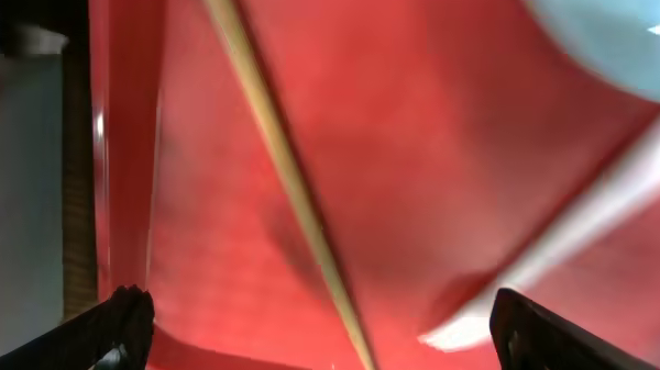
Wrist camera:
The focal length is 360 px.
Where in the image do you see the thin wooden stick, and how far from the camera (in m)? column 288, row 181, 0.141 metres
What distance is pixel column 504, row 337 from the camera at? 0.090 metres.
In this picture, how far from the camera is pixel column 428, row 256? 0.166 metres.
